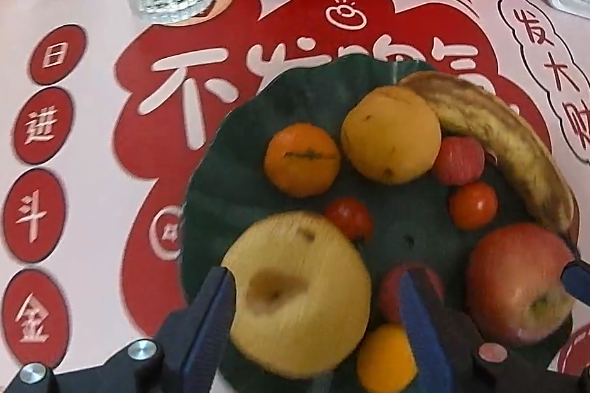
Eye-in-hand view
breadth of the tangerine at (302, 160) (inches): 1.6
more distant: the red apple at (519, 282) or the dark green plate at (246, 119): dark green plate
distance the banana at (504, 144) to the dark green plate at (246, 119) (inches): 6.1
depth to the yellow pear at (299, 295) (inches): 5.9
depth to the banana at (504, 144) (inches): 8.5
